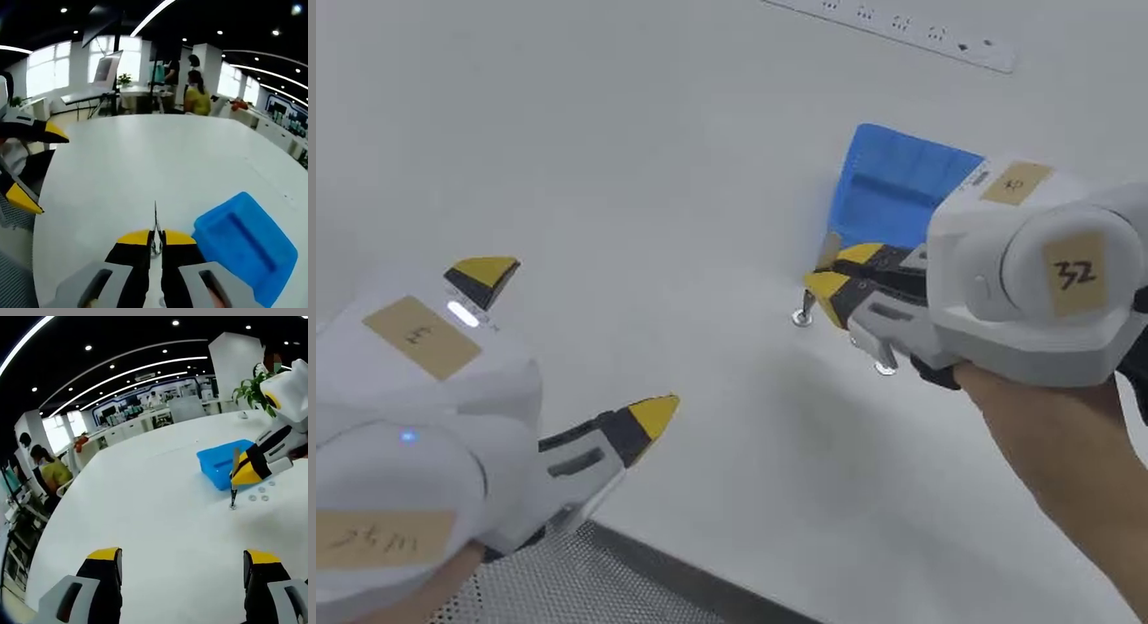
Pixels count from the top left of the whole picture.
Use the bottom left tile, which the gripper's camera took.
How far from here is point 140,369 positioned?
3.943 m

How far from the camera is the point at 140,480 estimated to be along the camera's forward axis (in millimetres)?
439

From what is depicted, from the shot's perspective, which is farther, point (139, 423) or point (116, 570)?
point (139, 423)

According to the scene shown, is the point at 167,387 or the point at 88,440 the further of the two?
the point at 167,387

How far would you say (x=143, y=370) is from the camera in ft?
13.219

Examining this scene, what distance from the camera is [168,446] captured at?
631mm

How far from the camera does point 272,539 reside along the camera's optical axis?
13.7 cm

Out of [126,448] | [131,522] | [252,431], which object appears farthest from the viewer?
[126,448]

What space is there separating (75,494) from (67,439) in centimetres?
523.4

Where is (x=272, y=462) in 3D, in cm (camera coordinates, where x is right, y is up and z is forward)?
(13.7, 1.2, 12.4)

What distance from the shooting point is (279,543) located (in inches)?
4.87

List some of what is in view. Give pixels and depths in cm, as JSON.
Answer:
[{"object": "tweezers", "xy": [234, 484], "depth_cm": 18.5}]

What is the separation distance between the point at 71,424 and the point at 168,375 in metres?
4.102

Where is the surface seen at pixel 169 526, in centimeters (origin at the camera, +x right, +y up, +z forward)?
(2.7, -10.5, 24.7)

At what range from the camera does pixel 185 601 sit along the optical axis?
0.121 meters

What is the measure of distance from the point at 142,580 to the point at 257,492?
27.5 centimetres

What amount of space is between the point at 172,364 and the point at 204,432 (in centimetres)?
468.6

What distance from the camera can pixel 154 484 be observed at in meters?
0.393
